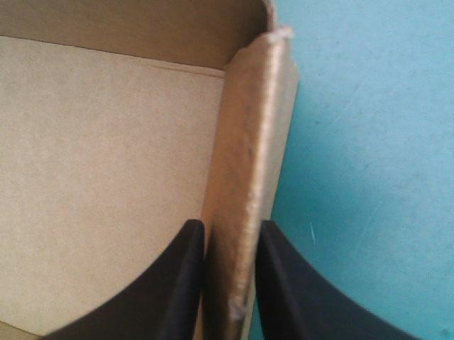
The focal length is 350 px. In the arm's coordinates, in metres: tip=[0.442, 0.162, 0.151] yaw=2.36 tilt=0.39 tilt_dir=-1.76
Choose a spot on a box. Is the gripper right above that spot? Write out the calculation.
Box: at (145, 110)
Going straight down, the gripper lands at: (255, 210)
Offset right in the picture ≈ -0.061 m
Offset up in the picture ≈ 0.052 m
Picture right, in the arm's axes = (cos(yaw), sin(yaw)) = (cos(2.36), sin(2.36)) = (-0.710, 0.704)
Picture up, in the arm's axes = (-sin(yaw), cos(yaw)) = (-0.704, -0.710)
Move = offset right × picture right + offset up × picture up = -0.061 × (-0.710, 0.704) + 0.052 × (-0.704, -0.710) = (0.007, -0.080) m
Target = tip + move = (0.442, 0.162) + (0.007, -0.080) = (0.449, 0.082) m
Distance to move = √(0.007² + (-0.080)²) = 0.080 m
Lined up (within 0.02 m)? 0.080 ≥ 0.02, so no
